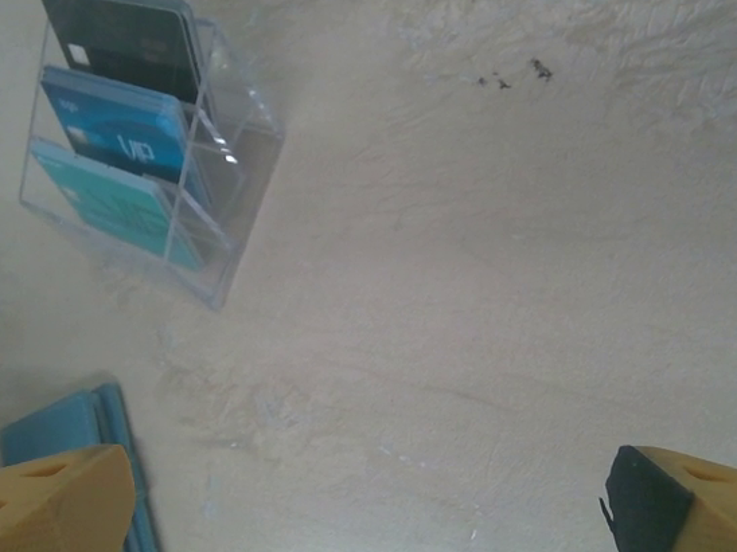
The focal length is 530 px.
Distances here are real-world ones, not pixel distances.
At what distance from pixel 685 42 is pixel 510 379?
148 mm

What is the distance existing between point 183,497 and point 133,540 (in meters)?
0.030

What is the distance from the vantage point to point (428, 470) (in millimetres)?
219

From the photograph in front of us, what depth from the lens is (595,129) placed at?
21.2cm

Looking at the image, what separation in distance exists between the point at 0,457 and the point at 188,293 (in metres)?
0.162

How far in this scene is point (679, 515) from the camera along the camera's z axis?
7.5cm

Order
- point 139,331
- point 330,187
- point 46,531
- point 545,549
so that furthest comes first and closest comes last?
1. point 139,331
2. point 330,187
3. point 545,549
4. point 46,531

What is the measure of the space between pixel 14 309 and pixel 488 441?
29.0 centimetres

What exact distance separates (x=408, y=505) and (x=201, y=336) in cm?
13.0

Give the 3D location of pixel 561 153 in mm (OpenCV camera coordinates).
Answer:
(79, -50, 216)

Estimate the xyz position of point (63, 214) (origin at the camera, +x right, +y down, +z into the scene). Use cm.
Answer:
(-18.3, -3.7, 31.6)

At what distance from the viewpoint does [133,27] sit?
0.720ft

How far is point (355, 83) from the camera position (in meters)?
0.255

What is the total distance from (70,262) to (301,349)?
0.162 metres

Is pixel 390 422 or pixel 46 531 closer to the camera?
pixel 46 531

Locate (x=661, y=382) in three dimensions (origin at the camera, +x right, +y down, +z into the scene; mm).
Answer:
(107, 39, 192)

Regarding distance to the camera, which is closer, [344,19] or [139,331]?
[344,19]

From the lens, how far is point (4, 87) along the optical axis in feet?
1.152

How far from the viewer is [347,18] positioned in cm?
26.1

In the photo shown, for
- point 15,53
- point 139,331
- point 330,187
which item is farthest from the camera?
point 15,53

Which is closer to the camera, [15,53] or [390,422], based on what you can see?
[390,422]

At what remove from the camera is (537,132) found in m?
0.221

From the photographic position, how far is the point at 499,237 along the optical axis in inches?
8.69
